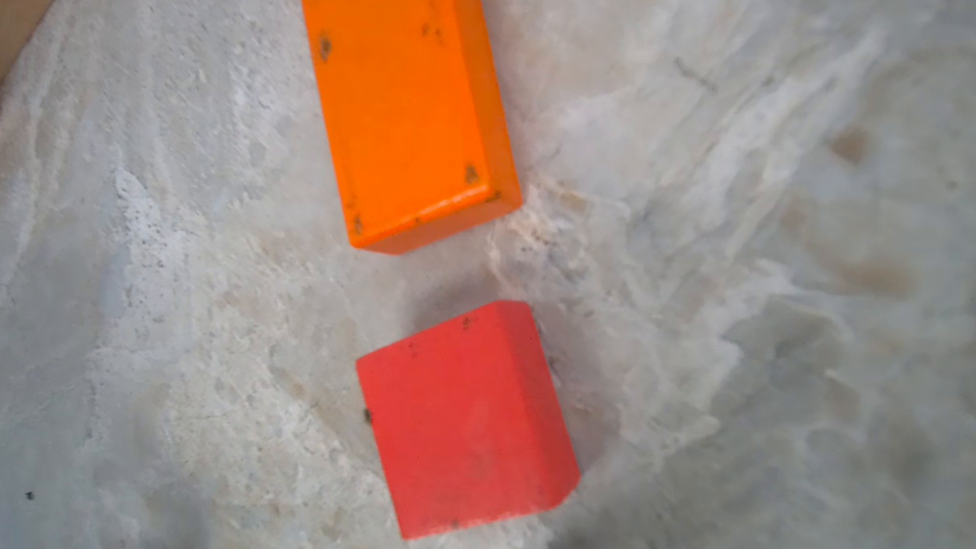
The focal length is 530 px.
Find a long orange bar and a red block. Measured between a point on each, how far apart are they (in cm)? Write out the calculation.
Long orange bar: pixel (413, 114), depth: about 8.5 cm
Red block: pixel (460, 394), depth: about 8.4 cm
Offset in the image plane: about 4.3 cm
Depth offset = 8.5 - 8.4 = 0.1 cm
Distance = sqrt(offset in the image plane^2 + depth offset^2) = sqrt(4.3^2 + 0.1^2) = 4.3 cm
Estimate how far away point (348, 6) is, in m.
0.089
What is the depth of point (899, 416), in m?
0.073
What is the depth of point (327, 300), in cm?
11.2
